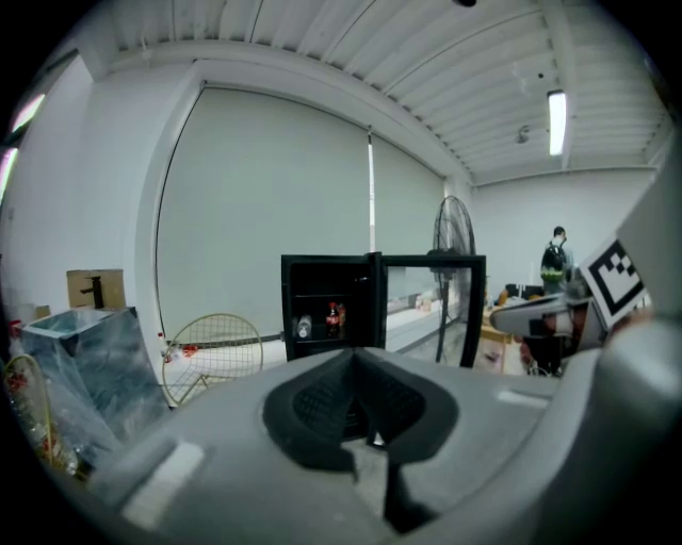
Prompt: How far into the scene is the soda bottle @ 331,318, counting from the camera in cm? Answer in JSON.
Response: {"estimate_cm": 72.9}

Prompt: What is the distance between the soda bottle @ 331,318 and the spot at 221,343, measured point to point in cm? Answer in JSON.
Response: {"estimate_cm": 92.3}

Prompt: Does the spot at 288,134 fall at a range of less than 58 cm from the camera? Answer in JSON.
Response: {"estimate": false}

Prompt: I'd like to know the distance between the spot at 438,210 and the spot at 288,134. [cm] Answer in JSON.
Response: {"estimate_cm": 225.3}

